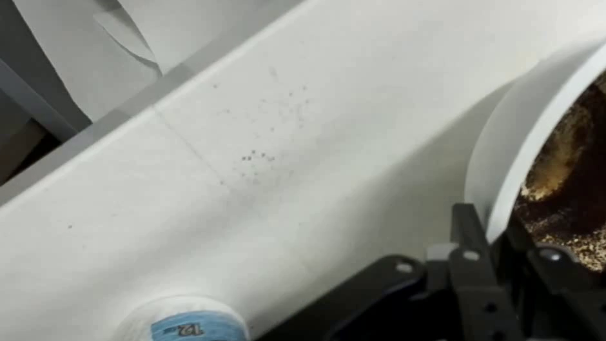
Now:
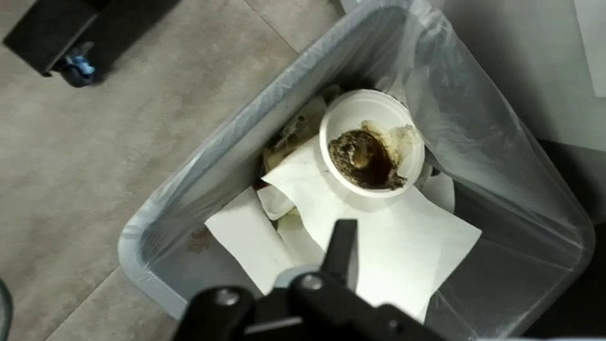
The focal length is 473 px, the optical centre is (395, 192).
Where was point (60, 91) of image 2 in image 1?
out of view
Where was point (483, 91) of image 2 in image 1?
out of view
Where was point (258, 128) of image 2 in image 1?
out of view
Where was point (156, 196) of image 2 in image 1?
out of view
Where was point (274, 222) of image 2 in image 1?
out of view
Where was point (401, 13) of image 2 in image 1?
out of view
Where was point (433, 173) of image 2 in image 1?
out of view
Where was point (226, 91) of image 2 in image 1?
out of view
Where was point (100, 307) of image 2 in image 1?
out of view
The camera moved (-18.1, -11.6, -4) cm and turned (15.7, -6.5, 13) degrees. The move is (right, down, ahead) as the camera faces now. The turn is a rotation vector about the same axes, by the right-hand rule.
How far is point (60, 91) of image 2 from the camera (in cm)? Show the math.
Match in image 1: out of view, so can't triangulate
Estimated depth ~ 85.9 cm
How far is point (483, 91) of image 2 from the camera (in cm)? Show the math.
Match in image 1: out of view, so can't triangulate
Estimated depth ~ 48.7 cm
